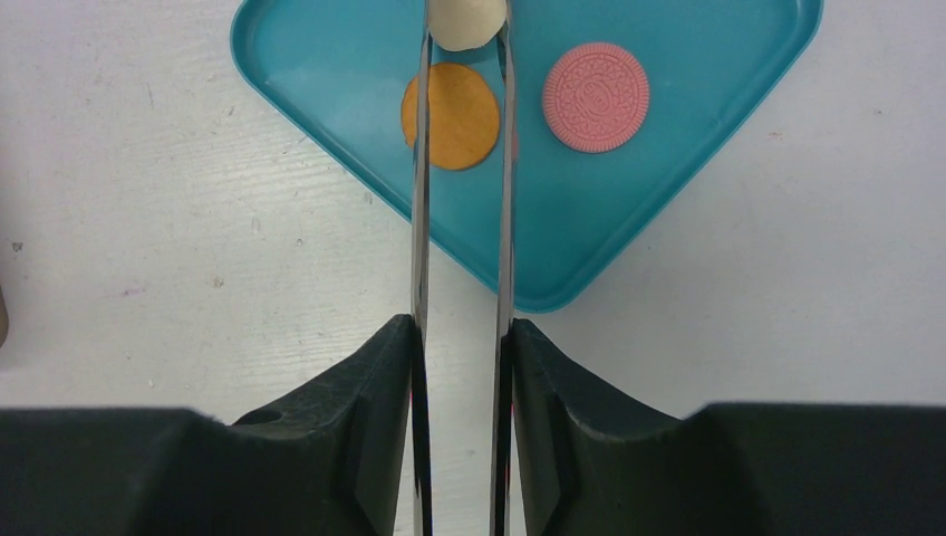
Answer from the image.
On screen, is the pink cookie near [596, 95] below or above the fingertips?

In the image, the pink cookie near [596, 95] is above the fingertips.

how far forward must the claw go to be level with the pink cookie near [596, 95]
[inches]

4.1 in or so.

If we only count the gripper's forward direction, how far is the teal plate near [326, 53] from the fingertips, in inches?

About 4.8 in.

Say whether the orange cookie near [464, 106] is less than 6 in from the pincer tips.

yes

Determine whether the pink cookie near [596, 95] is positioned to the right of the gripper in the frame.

yes

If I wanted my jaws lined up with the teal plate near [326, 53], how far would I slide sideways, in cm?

About 5.8 cm left.

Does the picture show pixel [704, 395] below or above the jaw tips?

Pixel [704, 395] appears below the jaw tips in the picture.

